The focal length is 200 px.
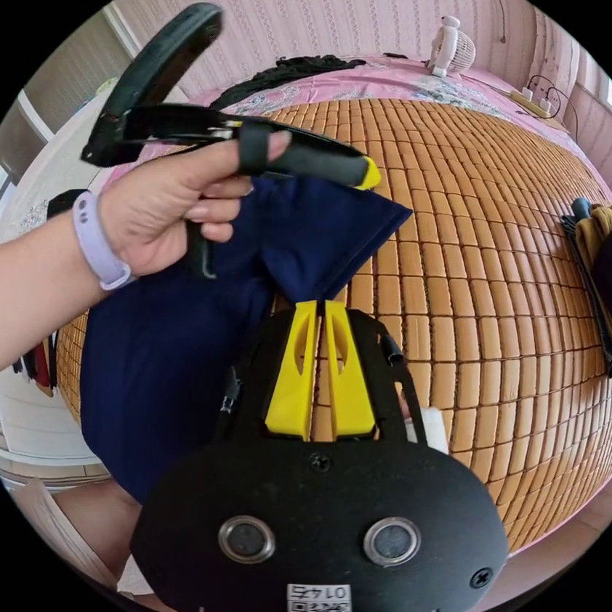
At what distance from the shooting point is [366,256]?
0.20 m

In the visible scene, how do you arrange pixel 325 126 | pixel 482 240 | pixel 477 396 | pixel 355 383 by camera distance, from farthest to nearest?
pixel 325 126
pixel 482 240
pixel 477 396
pixel 355 383

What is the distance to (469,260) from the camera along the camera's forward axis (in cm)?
16.9

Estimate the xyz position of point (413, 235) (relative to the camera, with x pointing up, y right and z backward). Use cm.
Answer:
(7.7, 11.7, -19.4)

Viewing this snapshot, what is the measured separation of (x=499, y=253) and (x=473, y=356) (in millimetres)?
127

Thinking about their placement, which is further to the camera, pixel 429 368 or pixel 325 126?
pixel 325 126

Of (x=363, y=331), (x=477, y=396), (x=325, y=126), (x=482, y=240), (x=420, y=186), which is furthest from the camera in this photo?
(x=325, y=126)

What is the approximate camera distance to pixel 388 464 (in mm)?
41

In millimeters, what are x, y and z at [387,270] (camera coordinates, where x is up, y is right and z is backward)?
(35, 81, -190)

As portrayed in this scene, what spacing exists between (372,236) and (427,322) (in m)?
0.10

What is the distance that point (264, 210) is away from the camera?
9.85 inches

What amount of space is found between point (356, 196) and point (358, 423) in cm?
23.9

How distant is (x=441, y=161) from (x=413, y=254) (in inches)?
7.44

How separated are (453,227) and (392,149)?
171 mm

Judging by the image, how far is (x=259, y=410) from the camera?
63 millimetres

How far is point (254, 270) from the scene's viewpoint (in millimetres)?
226

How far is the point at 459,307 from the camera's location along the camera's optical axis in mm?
160

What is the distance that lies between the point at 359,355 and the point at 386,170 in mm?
272

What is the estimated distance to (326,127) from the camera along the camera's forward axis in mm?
301

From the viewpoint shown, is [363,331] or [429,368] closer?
[363,331]

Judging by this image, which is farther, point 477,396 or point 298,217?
point 298,217

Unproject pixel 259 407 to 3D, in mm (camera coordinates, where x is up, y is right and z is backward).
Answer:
(-35, -16, -64)

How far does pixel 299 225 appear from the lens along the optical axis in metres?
0.23
